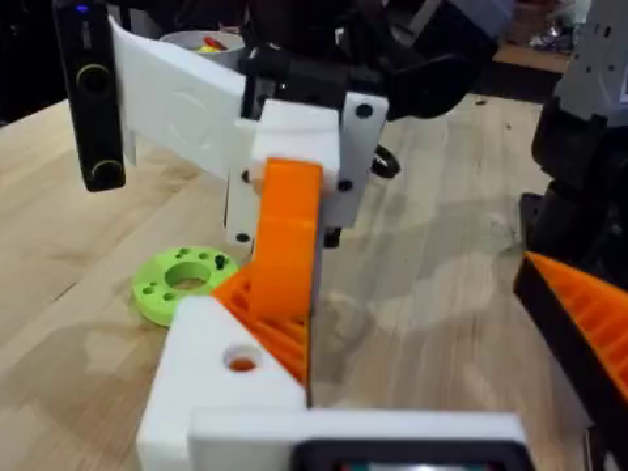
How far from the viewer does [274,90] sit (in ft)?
0.70

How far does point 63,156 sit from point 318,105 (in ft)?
1.68

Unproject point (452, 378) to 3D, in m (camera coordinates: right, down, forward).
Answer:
(0.102, 0.107, 0.357)

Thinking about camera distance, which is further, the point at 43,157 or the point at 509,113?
the point at 509,113

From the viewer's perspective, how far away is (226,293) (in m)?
0.15

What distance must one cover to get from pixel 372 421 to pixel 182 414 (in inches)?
2.16

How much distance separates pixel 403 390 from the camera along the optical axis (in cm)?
34.4

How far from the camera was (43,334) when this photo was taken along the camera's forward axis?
36.0cm

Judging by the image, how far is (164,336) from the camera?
367 millimetres

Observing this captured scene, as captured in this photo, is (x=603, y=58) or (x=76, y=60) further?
(x=603, y=58)

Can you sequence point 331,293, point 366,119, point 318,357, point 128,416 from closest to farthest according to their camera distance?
point 366,119, point 128,416, point 318,357, point 331,293

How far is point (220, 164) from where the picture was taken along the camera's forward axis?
0.846 ft

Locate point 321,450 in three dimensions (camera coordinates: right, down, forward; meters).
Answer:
(0.002, 0.051, 0.113)

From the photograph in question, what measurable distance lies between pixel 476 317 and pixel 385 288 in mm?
81

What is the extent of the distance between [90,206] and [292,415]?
459 mm

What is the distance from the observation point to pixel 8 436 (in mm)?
290

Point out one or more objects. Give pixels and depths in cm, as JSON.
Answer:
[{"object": "holder", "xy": [158, 296], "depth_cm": 37.4}]

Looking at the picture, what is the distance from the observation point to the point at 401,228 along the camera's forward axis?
0.52 meters
